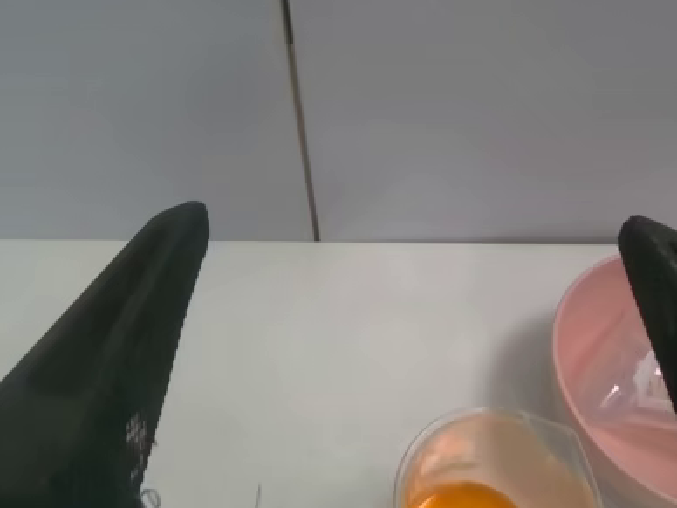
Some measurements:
Of the spot at (389, 444) and the spot at (28, 343), the more distant from the viewpoint is the spot at (28, 343).
Depth comparison of the spot at (641, 116) and the spot at (206, 334): the farther is the spot at (206, 334).
The range from the camera to the spot at (74, 201) is 41.1 centimetres.
Measured in 3D, the distance from the spot at (414, 262) to the spot at (206, 334) is 15.4 centimetres.
The 3D distance between the spot at (389, 444) and the spot at (28, 343) comes to 25.2 centimetres.
